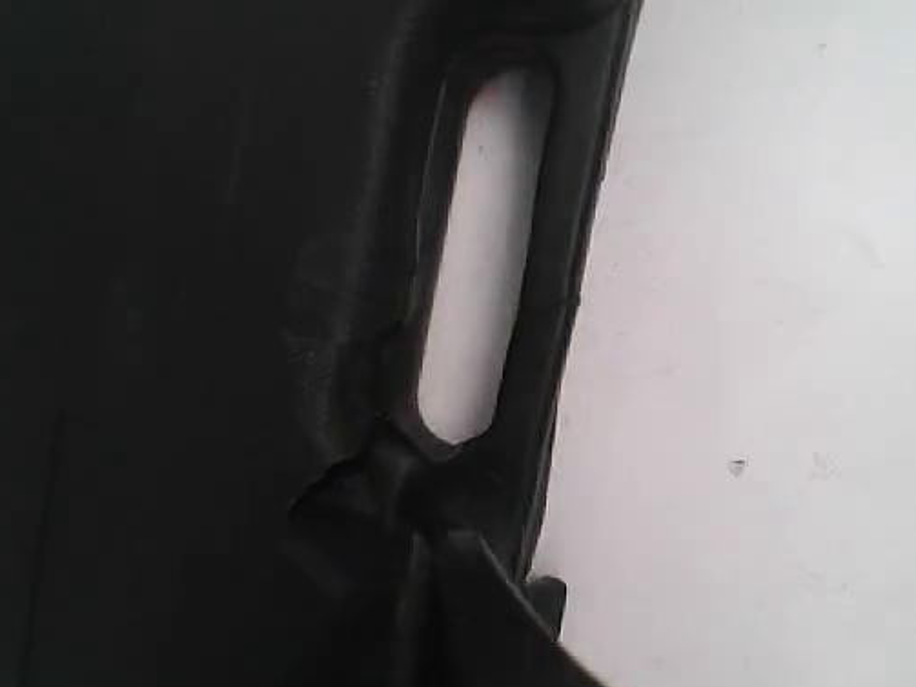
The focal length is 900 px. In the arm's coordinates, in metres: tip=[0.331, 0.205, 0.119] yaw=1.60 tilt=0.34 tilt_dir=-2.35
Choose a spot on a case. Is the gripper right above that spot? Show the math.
Case: pixel (111, 328)
Spot straight below the gripper: (507, 503)
Offset right in the image ≈ -0.093 m
Offset up in the image ≈ 0.038 m
Image right, in the arm's axes = (cos(yaw), sin(yaw)) = (cos(1.60), sin(1.60)) = (-0.029, 1.000)
Image up, in the arm's axes = (-sin(yaw), cos(yaw)) = (-1.000, -0.029)
Move = offset right · image right + offset up · image up = -0.093 · (-0.029, 1.000) + 0.038 · (-1.000, -0.029) = (-0.035, -0.094) m
Target = tip + move = (0.331, 0.205) + (-0.035, -0.094) = (0.296, 0.111) m
Length of the move = √((-0.035)² + (-0.094)²) = 0.100 m
Lined up (within 0.02 m)? 0.100 ≥ 0.02, so no
